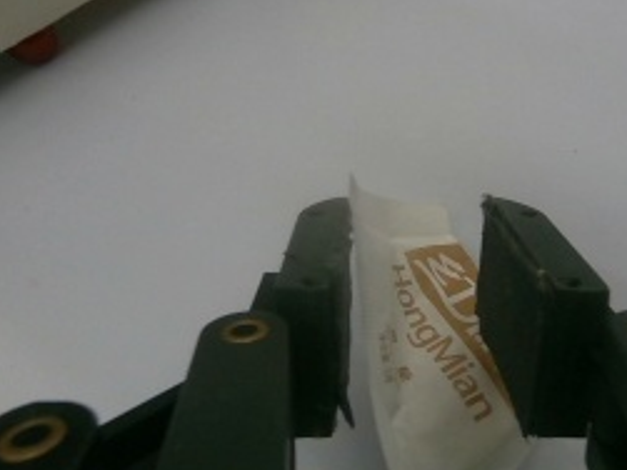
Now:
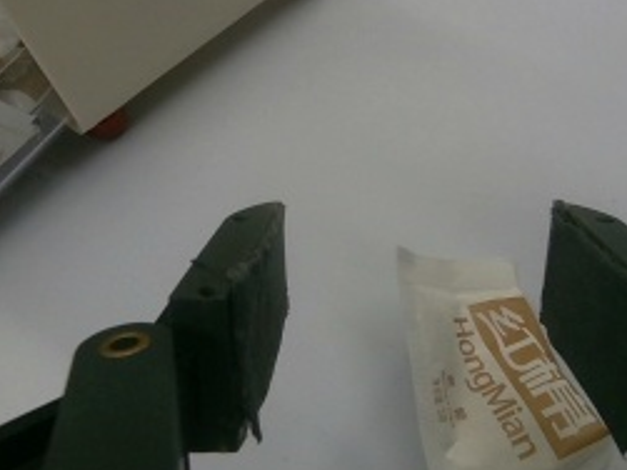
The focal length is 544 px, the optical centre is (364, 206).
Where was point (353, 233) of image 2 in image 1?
[299, 177]
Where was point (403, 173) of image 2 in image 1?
[357, 118]
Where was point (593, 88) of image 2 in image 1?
[561, 44]
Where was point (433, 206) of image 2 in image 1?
[387, 153]
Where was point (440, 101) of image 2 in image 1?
[402, 46]
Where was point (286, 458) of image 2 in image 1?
hidden
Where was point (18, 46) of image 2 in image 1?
out of view
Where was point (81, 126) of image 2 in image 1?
out of view
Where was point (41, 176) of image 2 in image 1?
out of view
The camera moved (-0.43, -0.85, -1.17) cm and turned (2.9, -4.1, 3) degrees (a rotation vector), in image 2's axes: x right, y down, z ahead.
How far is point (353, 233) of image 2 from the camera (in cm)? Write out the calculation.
Match in image 1: (299, 177)
Lens distortion: small
Without the rotation = (299, 177) rotated by (-2.9, 4.1, -3) degrees = (338, 207)
Shift in y = 207 − 233 = -26 px
Pixels from centre = 207 − 206 = 1 px
Depth = (focal length × move down − pixels from centre × move ahead) / shift = (544 × (-0.85) − 1 × (-1.17)) / (-26) = (-462.4 − (-1.17)) / (-26) = -461.23 / (-26) = 17.7 cm
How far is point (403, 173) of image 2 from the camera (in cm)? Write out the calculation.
Match in image 1: (357, 118)
Lens distortion: small
Without the rotation = (357, 118) rotated by (-2.9, 4.1, -3) degrees = (392, 145)
Shift in y = 145 − 173 = -28 px
Pixels from centre = 145 − 206 = -61 px
Depth = (focal length × move down − pixels from centre × move ahead) / shift = (544 × (-0.85) − (-61) × (-1.17)) / (-28) = (-462.4 − 71.37) / (-28) = -533.77 / (-28) = 19.1 cm
